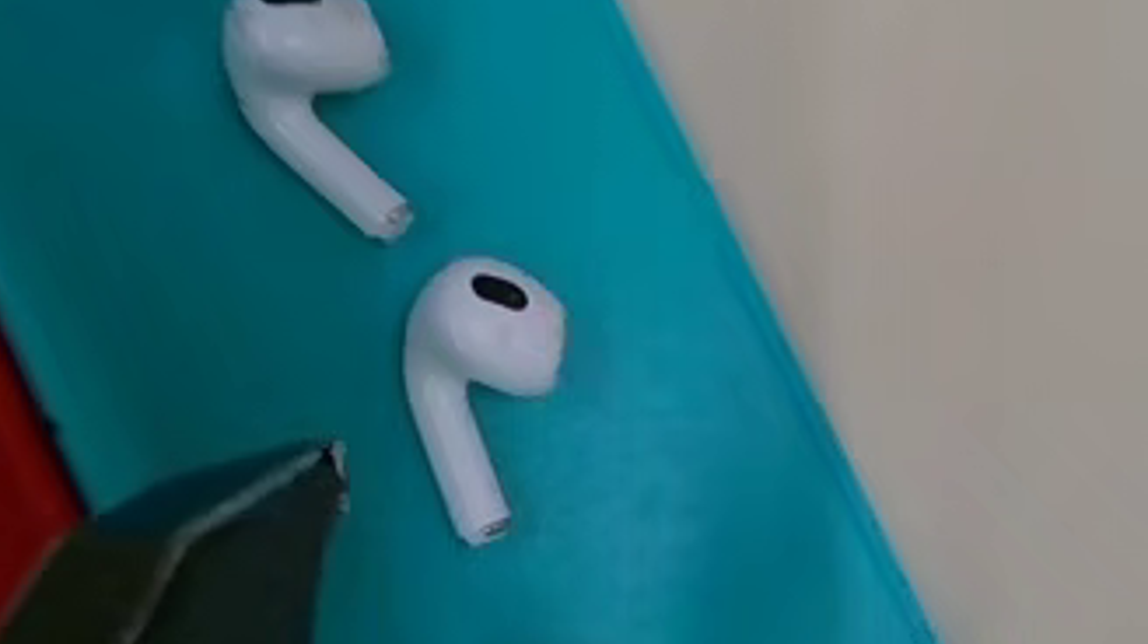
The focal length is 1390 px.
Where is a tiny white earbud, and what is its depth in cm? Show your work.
Location: (484, 327)
Edges: (438, 485), (509, 266)
Size in the image = √((509 - 438)² + (485 - 266)²) = 230 px
Physical size ≈ 3.4 cm
Depth = focal length · physical size / size in the image = 1390 · 3.4 / 230 = 20.5 cm
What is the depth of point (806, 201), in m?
0.229
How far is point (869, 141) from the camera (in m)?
0.232
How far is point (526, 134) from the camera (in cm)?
21.8
